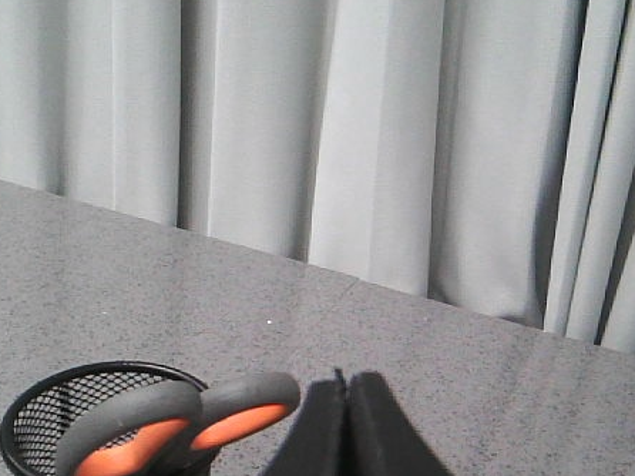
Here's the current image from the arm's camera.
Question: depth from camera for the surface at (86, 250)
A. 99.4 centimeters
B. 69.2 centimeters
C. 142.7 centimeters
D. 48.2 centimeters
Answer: B

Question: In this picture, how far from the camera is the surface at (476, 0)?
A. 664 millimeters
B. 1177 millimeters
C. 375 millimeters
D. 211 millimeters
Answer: A

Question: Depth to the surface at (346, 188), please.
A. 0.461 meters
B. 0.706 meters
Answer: B

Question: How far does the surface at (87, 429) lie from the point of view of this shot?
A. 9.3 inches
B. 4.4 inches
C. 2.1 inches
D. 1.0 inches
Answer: A

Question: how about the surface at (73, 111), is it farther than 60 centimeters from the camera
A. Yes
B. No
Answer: A

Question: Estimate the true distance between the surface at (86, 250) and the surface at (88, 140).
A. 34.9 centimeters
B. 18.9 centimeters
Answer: B

